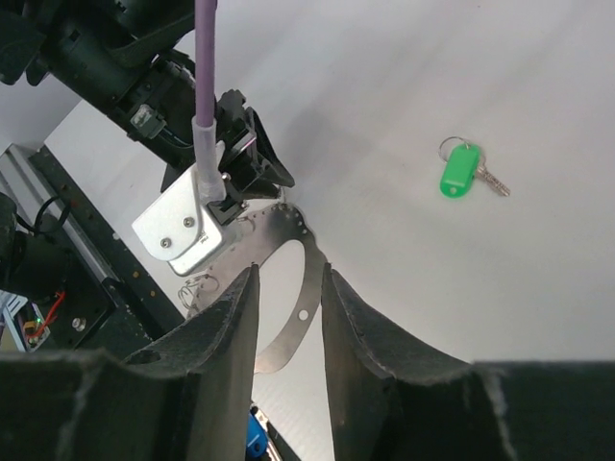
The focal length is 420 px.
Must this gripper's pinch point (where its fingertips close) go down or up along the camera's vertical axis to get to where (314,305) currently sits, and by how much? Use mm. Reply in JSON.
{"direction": "down", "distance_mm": 45}

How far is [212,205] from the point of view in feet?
0.726

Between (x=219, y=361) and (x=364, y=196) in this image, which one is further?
(x=364, y=196)

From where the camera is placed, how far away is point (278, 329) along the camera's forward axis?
0.344 m

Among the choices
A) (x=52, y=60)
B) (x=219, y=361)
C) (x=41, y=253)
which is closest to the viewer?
(x=219, y=361)

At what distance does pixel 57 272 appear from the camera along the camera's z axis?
1.414 feet

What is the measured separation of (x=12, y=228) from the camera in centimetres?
37.8

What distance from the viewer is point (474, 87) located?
370 millimetres

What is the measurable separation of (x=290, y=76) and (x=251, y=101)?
0.052m

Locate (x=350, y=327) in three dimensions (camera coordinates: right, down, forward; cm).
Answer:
(0.9, 2.1, 9.1)

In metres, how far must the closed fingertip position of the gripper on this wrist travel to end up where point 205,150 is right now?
0.087

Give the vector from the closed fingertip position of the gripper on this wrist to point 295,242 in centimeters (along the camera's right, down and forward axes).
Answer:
(-0.4, -0.6, 22.2)

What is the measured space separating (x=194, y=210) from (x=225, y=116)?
89mm

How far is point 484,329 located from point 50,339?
0.417m

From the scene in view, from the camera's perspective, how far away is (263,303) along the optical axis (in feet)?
1.178

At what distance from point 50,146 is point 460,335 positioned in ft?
1.997

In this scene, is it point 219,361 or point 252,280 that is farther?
point 252,280

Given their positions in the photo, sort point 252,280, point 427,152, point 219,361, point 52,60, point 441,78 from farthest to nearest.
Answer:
point 441,78 > point 427,152 > point 52,60 > point 252,280 > point 219,361

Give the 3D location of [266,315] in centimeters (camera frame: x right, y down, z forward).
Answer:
(-3.5, 7.3, 35.3)

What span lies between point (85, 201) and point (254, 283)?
477mm

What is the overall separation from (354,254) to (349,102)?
164 mm

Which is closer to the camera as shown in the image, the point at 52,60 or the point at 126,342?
the point at 52,60

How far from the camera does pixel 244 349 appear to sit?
0.093 metres

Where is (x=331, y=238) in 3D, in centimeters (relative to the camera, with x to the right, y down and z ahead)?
(2.0, 0.7, 36.0)

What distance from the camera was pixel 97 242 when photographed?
18.82 inches

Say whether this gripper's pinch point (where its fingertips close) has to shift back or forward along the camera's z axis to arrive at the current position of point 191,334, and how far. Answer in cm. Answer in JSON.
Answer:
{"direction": "back", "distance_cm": 6.4}

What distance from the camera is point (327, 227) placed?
36.6 centimetres
